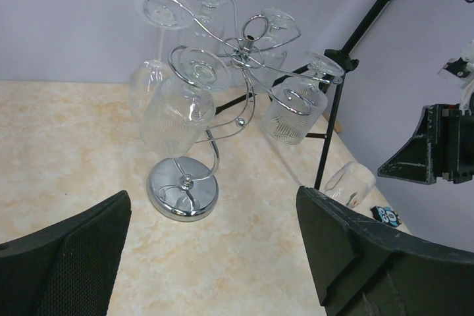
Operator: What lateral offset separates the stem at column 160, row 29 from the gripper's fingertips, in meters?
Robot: It's 0.067 m to the left.
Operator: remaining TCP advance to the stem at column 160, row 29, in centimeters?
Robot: Approximately 24.8 cm.
